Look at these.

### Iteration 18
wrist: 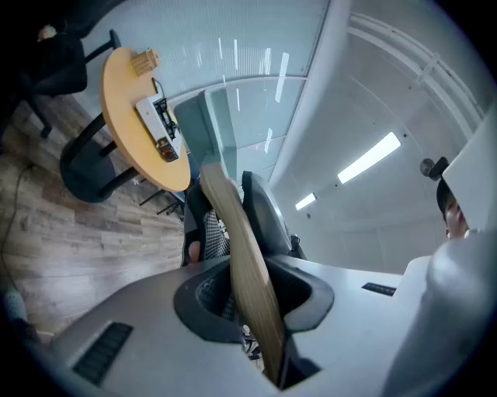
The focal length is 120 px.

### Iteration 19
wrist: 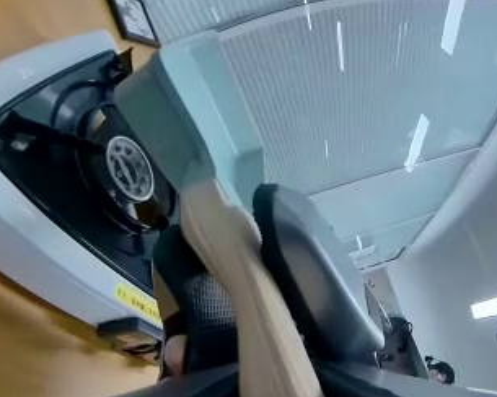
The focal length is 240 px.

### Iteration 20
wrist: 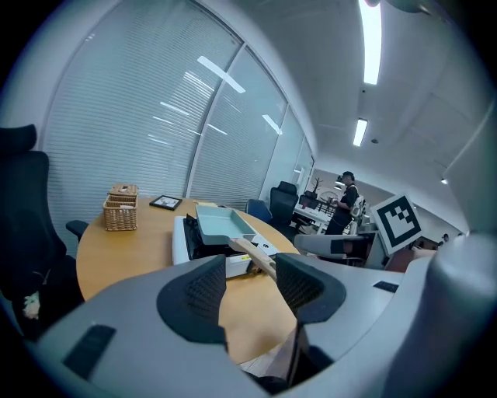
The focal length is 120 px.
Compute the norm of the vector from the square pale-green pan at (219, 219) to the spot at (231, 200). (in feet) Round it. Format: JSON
{"answer_ft": 3}

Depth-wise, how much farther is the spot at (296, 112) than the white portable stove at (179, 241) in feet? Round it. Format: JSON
{"answer_ft": 5}

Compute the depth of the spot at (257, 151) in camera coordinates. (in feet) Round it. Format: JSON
{"answer_ft": 5}

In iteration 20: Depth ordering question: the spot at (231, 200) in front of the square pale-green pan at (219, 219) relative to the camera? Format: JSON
{"answer": false}

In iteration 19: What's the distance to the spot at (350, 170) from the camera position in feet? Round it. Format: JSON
{"answer_ft": 5}

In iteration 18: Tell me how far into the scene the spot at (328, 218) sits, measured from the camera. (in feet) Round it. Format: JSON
{"answer_ft": 10}

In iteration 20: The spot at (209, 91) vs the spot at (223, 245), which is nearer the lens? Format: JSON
{"answer": "spot at (223, 245)"}

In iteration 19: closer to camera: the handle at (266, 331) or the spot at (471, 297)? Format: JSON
{"answer": "handle at (266, 331)"}

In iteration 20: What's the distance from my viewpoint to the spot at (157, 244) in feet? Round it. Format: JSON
{"answer_ft": 1}

